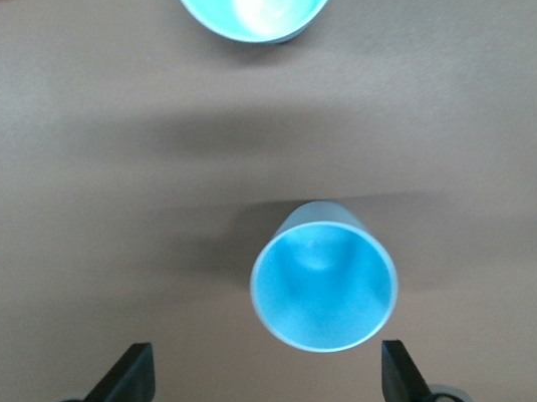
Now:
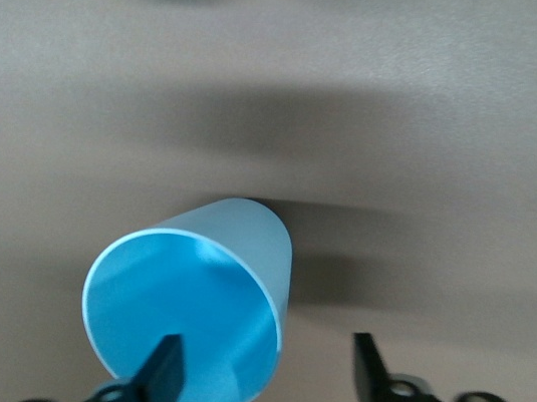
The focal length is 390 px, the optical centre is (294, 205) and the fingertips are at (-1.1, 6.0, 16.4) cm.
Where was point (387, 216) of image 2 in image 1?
[423, 194]
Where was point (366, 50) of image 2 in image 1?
[396, 80]
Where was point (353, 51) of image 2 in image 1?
[387, 82]
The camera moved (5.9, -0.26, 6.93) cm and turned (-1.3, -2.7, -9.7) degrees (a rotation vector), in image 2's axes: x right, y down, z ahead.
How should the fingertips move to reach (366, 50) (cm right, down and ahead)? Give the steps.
Match in image 1: (396, 80)
Lens distortion: small
Corrected for the turn = (396, 80) rotated by (1.3, 2.7, 9.7) degrees = (438, 89)
Disparity in x = 438 - 366 = 72 px
Pixels from centre = 438 - 294 = 144 px
Depth = (focal length * move right - pixels from centre * move ahead) / disparity = (390 * 5.9 - 144 * 6.93) / 72 = (2301 - 997.92) / 72 = 1303.08 / 72 = 18.1 cm
Right of the camera = (x - centre x) * depth / focal length = (366 - 294) * 18.1 / 390 = 3.3 cm
Down from the camera = (y - centre y) * depth / focal length = (50 - 205) * 18.1 / 390 = -7.2 cm
From the fingertips = (right, down, depth) - fingertips = (3.3, -7.2, 18.1) - (-1.1, 6.0, 16.4) = (4.4, -13.2, 1.7) cm
Between the fingers? no
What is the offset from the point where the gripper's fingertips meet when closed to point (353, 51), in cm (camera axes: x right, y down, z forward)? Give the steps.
Match in image 1: (387, 82)
Lens distortion: small
Corrected for the turn = (387, 82) rotated by (1.3, 2.7, 9.7) degrees = (428, 90)
Disparity in x = 428 - 353 = 75 px
Pixels from centre = 428 - 294 = 134 px
Depth = (focal length * move right - pixels from centre * move ahead) / disparity = (390 * 5.9 - 134 * 6.93) / 75 = (2301 - 928.62) / 75 = 1372.38 / 75 = 18.3 cm
Right of the camera = (x - centre x) * depth / focal length = (353 - 294) * 18.3 / 390 = 2.8 cm
Down from the camera = (y - centre y) * depth / focal length = (51 - 205) * 18.3 / 390 = -7.2 cm
From the fingertips = (right, down, depth) - fingertips = (2.8, -7.2, 18.3) - (-1.1, 6.0, 16.4) = (3.9, -13.2, 1.9) cm
Between the fingers? no
